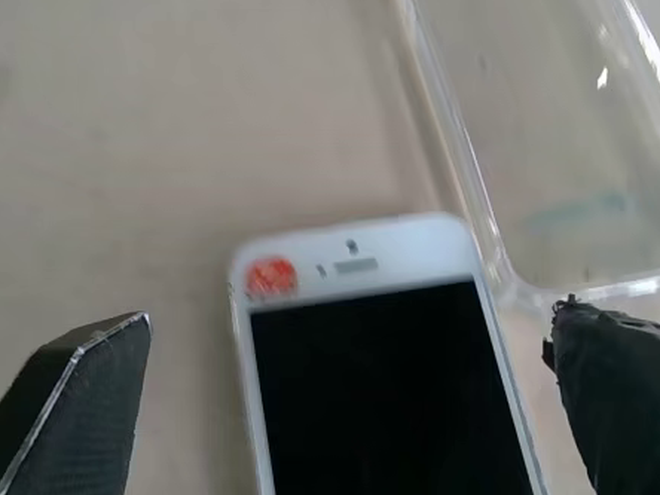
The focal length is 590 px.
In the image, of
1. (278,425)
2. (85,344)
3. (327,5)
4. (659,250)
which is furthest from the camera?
(327,5)

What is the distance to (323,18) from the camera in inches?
6.57

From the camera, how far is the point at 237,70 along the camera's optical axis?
0.158 m

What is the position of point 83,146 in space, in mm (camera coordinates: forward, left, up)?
(145, 62, 25)

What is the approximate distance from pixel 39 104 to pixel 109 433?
105 millimetres

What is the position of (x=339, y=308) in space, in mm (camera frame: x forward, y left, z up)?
(130, -2, -14)

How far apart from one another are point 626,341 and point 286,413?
2.61 inches

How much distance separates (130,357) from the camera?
9.2cm

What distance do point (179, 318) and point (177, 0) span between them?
94 millimetres

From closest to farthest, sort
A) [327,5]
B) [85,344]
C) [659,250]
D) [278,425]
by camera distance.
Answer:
[85,344] → [278,425] → [659,250] → [327,5]

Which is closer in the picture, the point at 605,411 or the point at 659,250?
the point at 605,411

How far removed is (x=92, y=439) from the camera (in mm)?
73

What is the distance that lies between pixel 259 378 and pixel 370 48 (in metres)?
0.095

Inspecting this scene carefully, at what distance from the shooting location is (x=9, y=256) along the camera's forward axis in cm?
13.2

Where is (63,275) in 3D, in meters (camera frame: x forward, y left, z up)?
(0.131, 0.061, -0.006)

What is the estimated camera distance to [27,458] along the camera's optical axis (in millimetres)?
58

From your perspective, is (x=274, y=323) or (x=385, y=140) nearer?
(x=274, y=323)

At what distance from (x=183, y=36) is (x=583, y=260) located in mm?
119

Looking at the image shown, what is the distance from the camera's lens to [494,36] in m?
0.166

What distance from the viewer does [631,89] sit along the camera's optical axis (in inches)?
6.33

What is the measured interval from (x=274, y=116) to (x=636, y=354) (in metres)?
0.104

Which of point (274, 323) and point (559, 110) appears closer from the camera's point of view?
point (274, 323)

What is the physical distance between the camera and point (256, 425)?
0.387 feet
